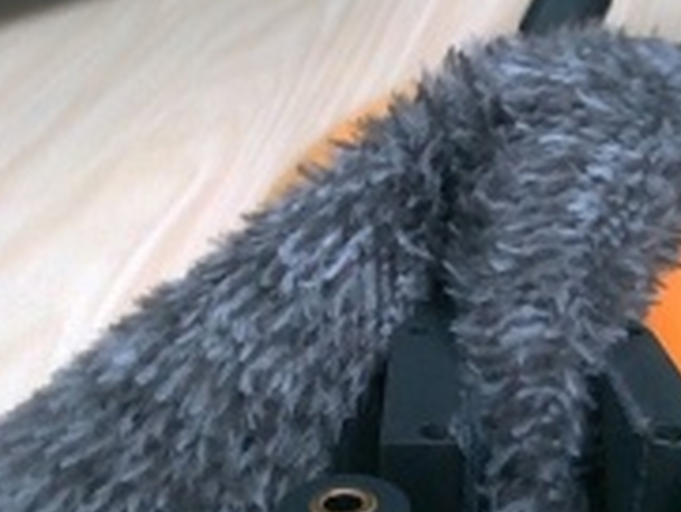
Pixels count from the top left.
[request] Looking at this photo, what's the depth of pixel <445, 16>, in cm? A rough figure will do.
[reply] 36 cm.
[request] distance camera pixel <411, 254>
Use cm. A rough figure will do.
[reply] 10 cm.
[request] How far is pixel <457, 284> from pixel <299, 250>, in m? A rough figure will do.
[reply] 0.02 m.
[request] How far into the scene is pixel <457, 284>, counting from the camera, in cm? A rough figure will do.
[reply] 9 cm.
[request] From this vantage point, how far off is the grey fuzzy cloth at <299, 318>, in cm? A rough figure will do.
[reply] 9 cm.
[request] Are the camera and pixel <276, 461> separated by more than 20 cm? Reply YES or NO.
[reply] NO.
